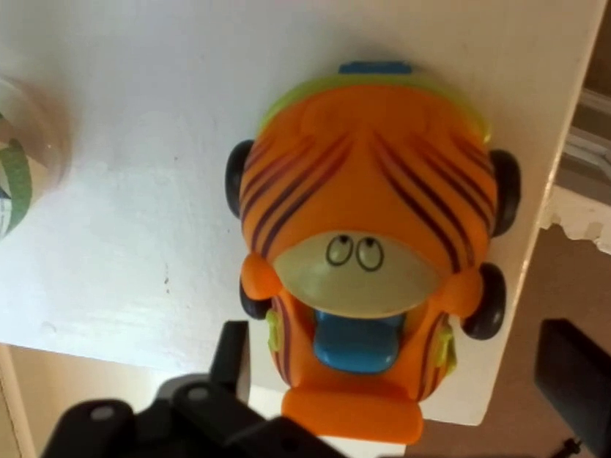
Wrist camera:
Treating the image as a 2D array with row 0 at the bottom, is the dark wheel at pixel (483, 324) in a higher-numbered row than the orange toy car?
No
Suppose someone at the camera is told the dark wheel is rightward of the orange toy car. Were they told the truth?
Yes
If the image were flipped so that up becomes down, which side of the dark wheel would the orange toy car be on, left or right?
Left
